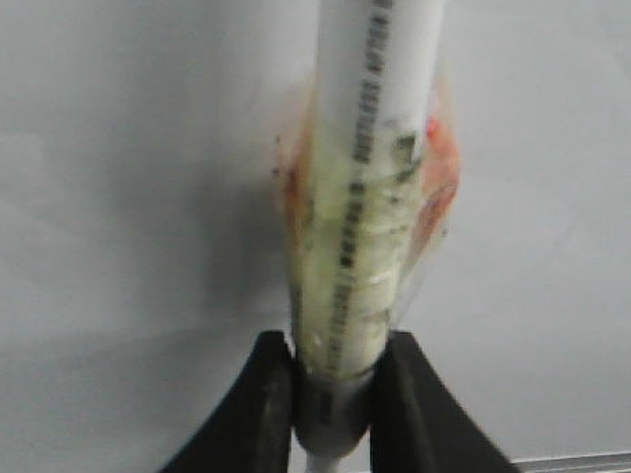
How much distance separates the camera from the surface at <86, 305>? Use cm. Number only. 12.0
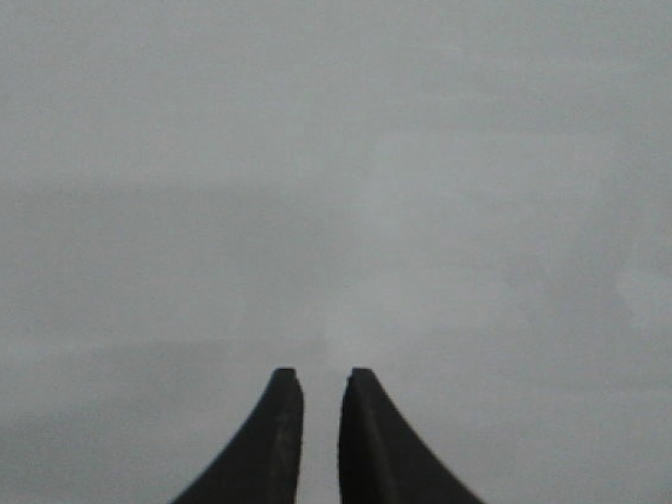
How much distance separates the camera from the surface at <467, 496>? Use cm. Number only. 7.3
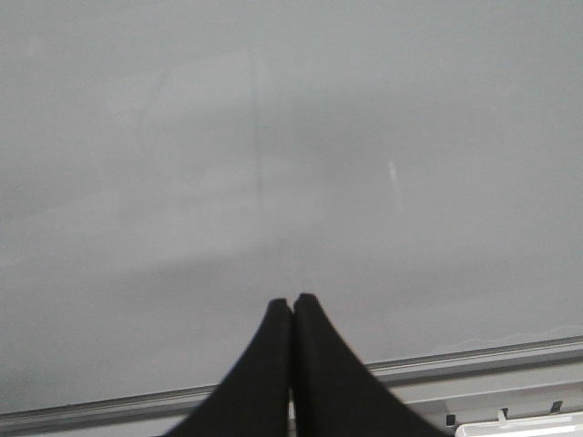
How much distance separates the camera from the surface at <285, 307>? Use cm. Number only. 10.6
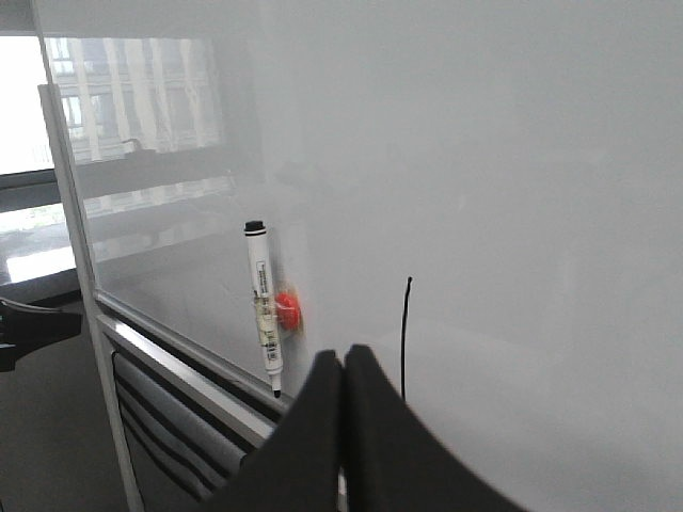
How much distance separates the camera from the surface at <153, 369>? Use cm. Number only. 69.8
